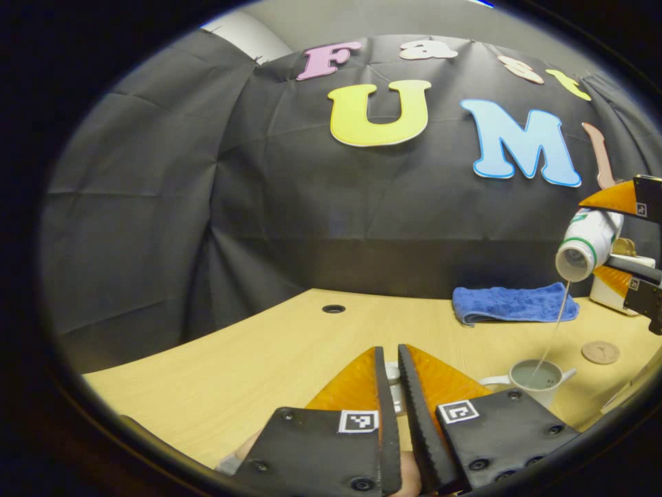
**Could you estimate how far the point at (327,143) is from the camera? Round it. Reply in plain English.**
Looking through the camera, the point at (327,143) is about 62 cm away.

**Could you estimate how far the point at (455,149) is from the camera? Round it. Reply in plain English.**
Looking through the camera, the point at (455,149) is about 48 cm away.

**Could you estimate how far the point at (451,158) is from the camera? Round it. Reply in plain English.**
Looking through the camera, the point at (451,158) is about 49 cm away.

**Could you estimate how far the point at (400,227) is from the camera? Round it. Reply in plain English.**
Looking through the camera, the point at (400,227) is about 57 cm away.

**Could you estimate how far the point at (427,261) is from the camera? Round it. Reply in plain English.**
Looking through the camera, the point at (427,261) is about 56 cm away.

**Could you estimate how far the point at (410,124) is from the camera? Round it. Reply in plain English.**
Looking through the camera, the point at (410,124) is about 52 cm away.

